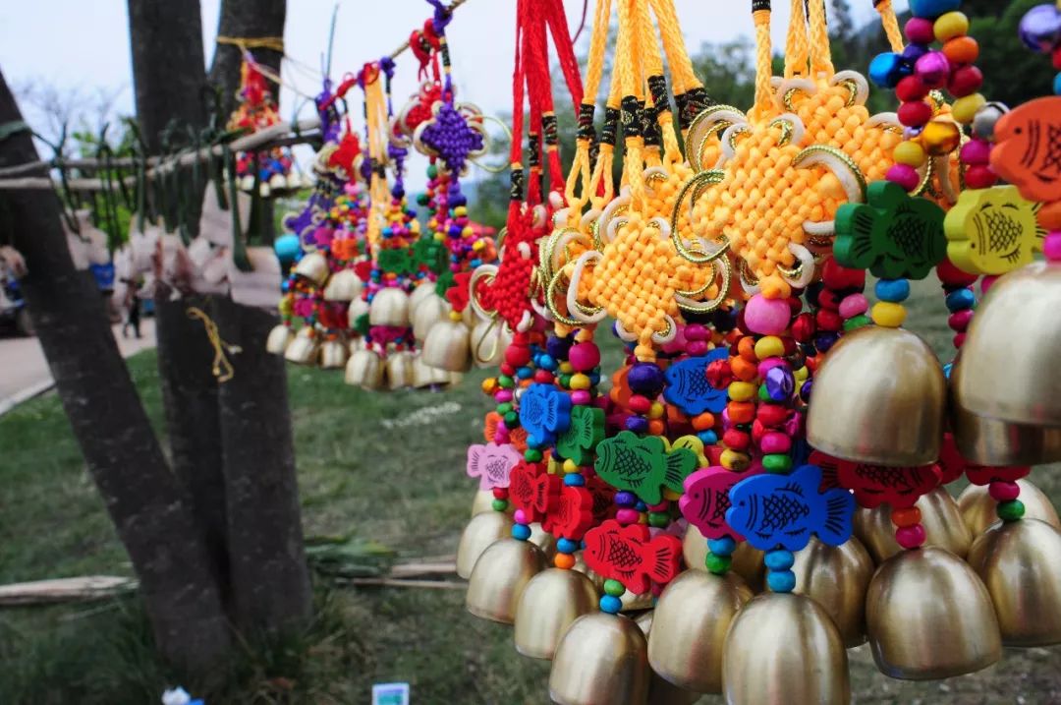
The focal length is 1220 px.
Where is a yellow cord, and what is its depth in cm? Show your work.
Pixel: (217, 345)
Opposite edges: (196, 306), (231, 377)
Span in the image = √((231 − 196)² + (377 − 306)²) = 79 px
Actual span ≈ 14.3 cm
Distance from the camera = focal length × actual span / span in the image = 1220 × 14.3 / 79 = 220.8 cm
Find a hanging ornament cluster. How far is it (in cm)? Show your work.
Pixel: (256, 120)
Opposite edges: (244, 50), (273, 195)
Span in the image = √((273 − 244)² + (195 − 50)²) = 148 px
Actual span ≈ 29.4 cm
Distance from the camera = focal length × actual span / span in the image = 1220 × 29.4 / 148 = 242.4 cm
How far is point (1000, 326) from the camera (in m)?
1.063
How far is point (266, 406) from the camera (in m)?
2.537
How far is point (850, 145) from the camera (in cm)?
117.9
